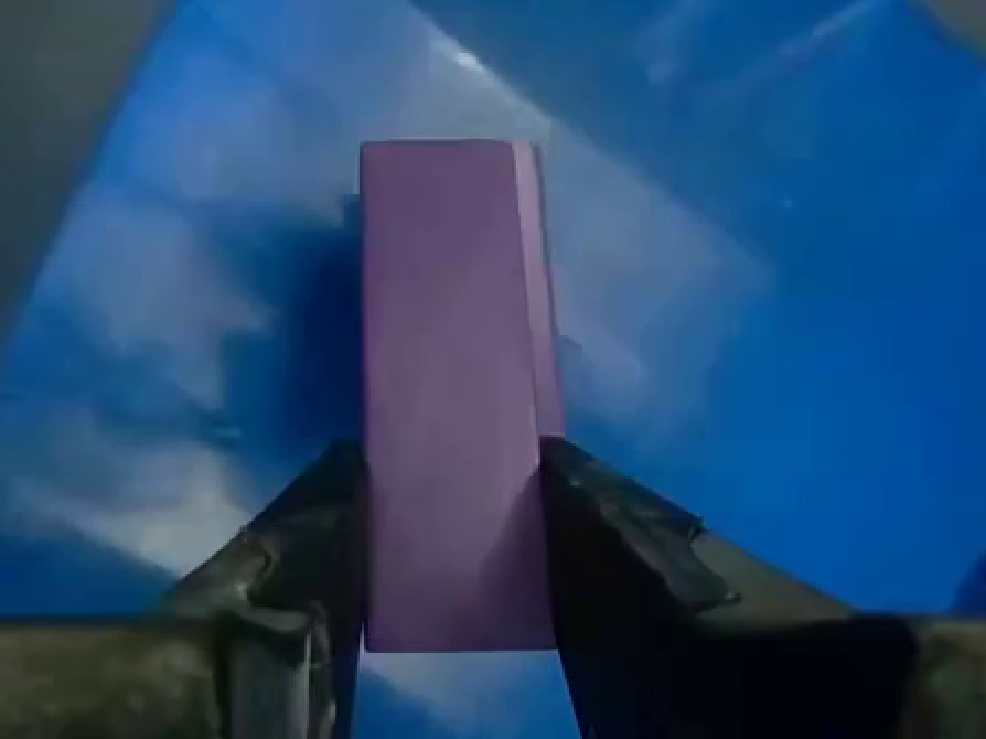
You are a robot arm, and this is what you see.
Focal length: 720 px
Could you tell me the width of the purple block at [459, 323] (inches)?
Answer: 1.1 in
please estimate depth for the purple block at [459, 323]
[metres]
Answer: 0.100 m
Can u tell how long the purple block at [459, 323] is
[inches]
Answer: 2.8 in
